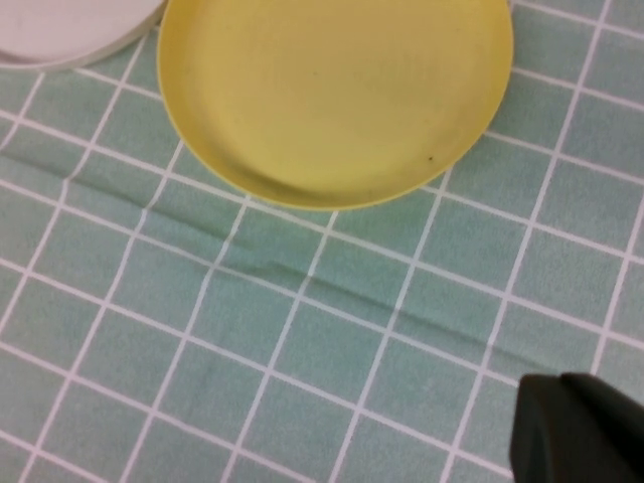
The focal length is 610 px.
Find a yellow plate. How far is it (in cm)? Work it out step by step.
Location: (337, 91)
Edge pixels: (165, 105), (499, 105)
Apparent span = 499 - 165 = 334 px
Real span ≈ 17.9 cm
Distance = focal length × real span / apparent span = 610 × 17.9 / 334 = 32.7 cm
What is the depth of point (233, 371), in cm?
31.9
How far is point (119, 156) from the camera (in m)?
0.352
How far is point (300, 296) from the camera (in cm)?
32.4
